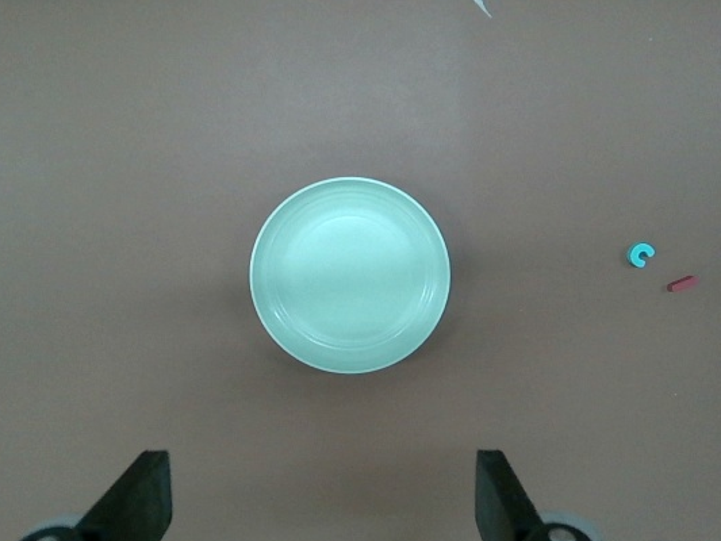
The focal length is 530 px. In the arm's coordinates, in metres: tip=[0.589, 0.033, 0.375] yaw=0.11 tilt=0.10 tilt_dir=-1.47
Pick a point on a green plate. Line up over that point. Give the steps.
Green plate: pixel (348, 259)
Where the gripper would land: (347, 255)
Error right in the image ≈ 0.001 m
Error up in the image ≈ -0.004 m
Image right, in the arm's axes = (cos(yaw), sin(yaw)) = (cos(0.11), sin(0.11)) = (0.994, 0.110)
Image up, in the arm's axes = (-sin(yaw), cos(yaw)) = (-0.110, 0.994)
Move = error right · image right + error up · image up = 0.001 · (0.994, 0.110) + (-0.004) · (-0.110, 0.994) = (0.001, -0.004) m
Goal = tip + move = (0.589, 0.033) + (0.001, -0.004) = (0.590, 0.029) m
Length of the move = √(0.001² + (-0.004)²) = 0.004 m
Lined up before the move (within 0.02 m)? 0.004 < 0.02, so yes
